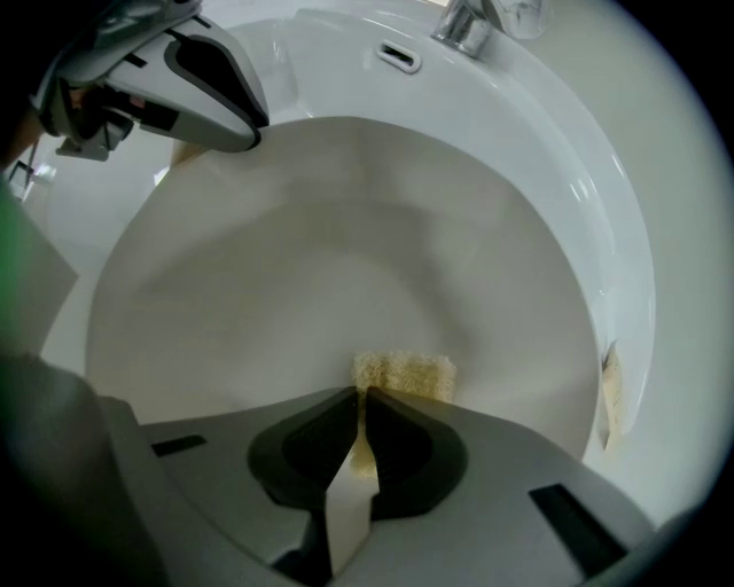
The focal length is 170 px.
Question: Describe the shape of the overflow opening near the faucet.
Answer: It is an elongated slot with rounded ends.

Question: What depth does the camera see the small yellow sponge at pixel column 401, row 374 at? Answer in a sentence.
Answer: That's 0.116 m.

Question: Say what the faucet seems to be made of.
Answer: It seems to be made of shiny, chrome-like metal.

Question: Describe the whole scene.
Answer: A close-up wrist or gripper camera looks down into a white sink basin with a shiny faucet at the top. The gripper at the bottom holds a yellowish brush-like or sponge-like item over a large round, off-white surface in the basin. Another grey and black gripper reaches in from the upper left.

